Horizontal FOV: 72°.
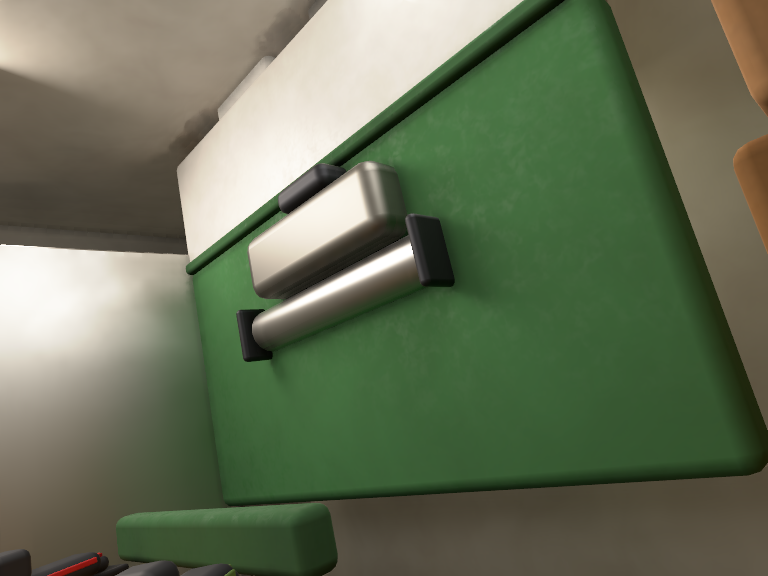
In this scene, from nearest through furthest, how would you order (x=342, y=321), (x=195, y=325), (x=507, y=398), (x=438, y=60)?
1. (x=507, y=398)
2. (x=438, y=60)
3. (x=342, y=321)
4. (x=195, y=325)

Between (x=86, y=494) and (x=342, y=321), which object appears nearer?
(x=342, y=321)

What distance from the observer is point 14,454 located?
2.07 metres

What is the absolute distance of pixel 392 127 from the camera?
1793 millimetres

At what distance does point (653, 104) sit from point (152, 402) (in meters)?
2.48

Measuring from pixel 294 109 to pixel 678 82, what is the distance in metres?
1.45

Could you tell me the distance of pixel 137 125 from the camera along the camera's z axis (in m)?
2.73

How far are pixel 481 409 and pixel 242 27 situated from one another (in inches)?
73.14

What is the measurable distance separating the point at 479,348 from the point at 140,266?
190.2cm

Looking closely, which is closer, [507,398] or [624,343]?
[624,343]

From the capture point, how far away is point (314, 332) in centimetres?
205.1

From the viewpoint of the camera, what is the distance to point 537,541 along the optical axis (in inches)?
87.79

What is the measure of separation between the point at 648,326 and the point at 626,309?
0.06 m

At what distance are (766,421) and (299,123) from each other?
1978 millimetres

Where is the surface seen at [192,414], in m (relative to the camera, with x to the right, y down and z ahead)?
(-0.949, 0.627, 2.597)

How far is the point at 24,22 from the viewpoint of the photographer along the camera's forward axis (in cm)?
197.9

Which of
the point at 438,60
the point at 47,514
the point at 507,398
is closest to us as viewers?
the point at 507,398

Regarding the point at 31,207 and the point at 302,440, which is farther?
the point at 31,207

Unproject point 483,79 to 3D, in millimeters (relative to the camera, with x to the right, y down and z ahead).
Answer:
(289, -607, 1524)

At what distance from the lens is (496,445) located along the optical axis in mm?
1484

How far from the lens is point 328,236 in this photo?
1796 mm

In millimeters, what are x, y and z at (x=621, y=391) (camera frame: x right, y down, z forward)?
(564, 246, 1244)

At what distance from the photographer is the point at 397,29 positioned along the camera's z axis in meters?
1.77
